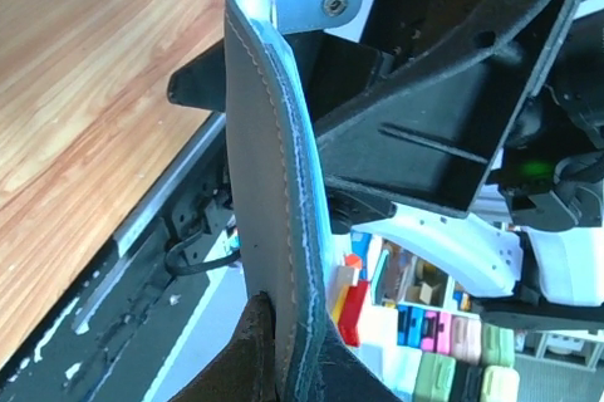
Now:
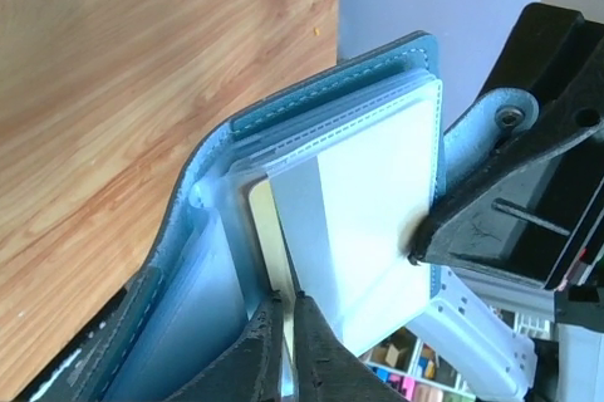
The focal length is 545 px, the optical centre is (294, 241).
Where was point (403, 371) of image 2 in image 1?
[439, 306]
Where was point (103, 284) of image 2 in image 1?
[89, 235]
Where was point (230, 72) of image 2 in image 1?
[185, 19]
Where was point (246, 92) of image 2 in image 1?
[207, 38]
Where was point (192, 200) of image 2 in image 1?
moved
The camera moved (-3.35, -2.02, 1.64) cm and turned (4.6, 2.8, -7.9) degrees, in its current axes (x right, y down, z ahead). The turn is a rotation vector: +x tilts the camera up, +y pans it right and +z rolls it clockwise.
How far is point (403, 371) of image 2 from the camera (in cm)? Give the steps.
In image 1: (439, 306)
Lens distortion: small
With the camera's turn undone = (439, 306) rotated by (-4.6, -2.8, 7.9) degrees = (399, 367)
Parallax in x = 399 - 403 = -4 px, too small to triangulate
Depth by eye ≈ 432.5 cm
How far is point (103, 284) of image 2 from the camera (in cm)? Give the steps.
In image 1: (89, 235)
Lens distortion: small
With the camera's turn undone = (89, 235) rotated by (-4.6, -2.8, 7.9) degrees = (58, 248)
Parallax in x = 58 - 103 = -45 px
Pixels from centre = 58 - 294 = -236 px
Depth = (focal length * move right - pixels from centre * move ahead) / parallax = (545 * (-3.35) - (-236) * 1.64) / (-45) = (-1825.75 - (-387.04)) / (-45) = -1438.71 / (-45) = 32.0 cm
